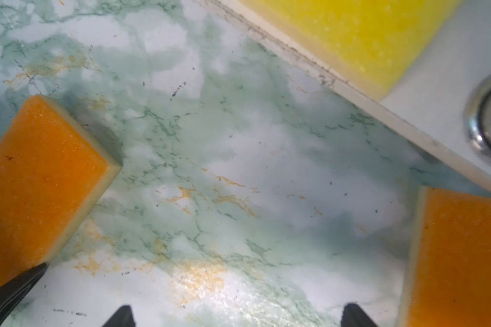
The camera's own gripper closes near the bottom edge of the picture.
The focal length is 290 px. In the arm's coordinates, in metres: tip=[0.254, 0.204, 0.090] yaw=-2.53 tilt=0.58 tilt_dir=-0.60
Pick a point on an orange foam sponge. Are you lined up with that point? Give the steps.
Orange foam sponge: pixel (48, 171)
Going straight down, the gripper lands at: (264, 255)
Offset right in the image ≈ -0.136 m
Offset up in the image ≈ 0.046 m
Image right, in the arm's axes = (cos(yaw), sin(yaw)) = (cos(-2.53), sin(-2.53)) = (-0.819, -0.574)
Image up, in the arm's axes = (-sin(yaw), cos(yaw)) = (0.574, -0.819)
Move = offset right × image right + offset up × image up = -0.136 × (-0.819, -0.574) + 0.046 × (0.574, -0.819) = (0.138, 0.040) m
Goal = tip + move = (0.254, 0.204) + (0.138, 0.040) = (0.392, 0.244) m
Distance to move = √(0.138² + 0.040²) = 0.144 m
Lined up (within 0.02 m)? 0.144 ≥ 0.02, so no
